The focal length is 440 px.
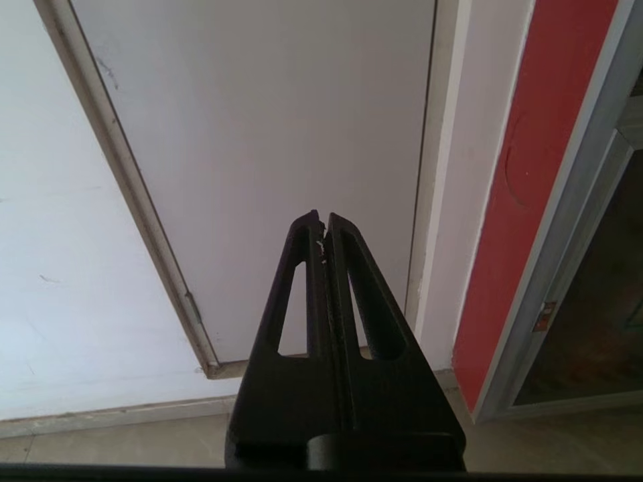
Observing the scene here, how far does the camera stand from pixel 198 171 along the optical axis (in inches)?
29.68

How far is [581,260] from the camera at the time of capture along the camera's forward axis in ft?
2.325

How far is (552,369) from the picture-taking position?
3.093ft

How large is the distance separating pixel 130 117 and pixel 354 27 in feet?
1.206

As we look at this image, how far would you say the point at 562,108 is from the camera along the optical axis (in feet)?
1.941

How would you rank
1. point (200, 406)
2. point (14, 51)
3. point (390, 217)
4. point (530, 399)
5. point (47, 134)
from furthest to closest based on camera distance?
1. point (200, 406)
2. point (530, 399)
3. point (390, 217)
4. point (47, 134)
5. point (14, 51)

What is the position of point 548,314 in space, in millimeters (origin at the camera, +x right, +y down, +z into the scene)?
(394, 129, 793)

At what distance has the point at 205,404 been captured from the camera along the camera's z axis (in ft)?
3.987

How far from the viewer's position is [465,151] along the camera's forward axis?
30.30 inches

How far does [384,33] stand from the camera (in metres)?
0.645

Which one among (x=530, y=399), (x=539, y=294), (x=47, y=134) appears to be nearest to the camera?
(x=47, y=134)

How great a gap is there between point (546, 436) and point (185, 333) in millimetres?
957

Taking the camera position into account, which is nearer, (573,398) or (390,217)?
(390,217)

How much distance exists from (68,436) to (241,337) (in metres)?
0.649

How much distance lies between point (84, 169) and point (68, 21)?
0.225 m

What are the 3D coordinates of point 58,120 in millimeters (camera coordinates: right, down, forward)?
(-401, -185, 632)

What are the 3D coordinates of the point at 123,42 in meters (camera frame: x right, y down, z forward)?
(-0.280, -0.282, 0.595)

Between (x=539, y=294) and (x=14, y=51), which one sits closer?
(x=14, y=51)

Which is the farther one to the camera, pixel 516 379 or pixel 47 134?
pixel 516 379

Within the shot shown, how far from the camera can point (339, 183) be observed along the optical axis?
81.6 centimetres

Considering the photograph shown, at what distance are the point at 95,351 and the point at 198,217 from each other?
0.487m

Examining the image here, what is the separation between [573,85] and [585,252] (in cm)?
26.8

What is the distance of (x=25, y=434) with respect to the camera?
1.215 m
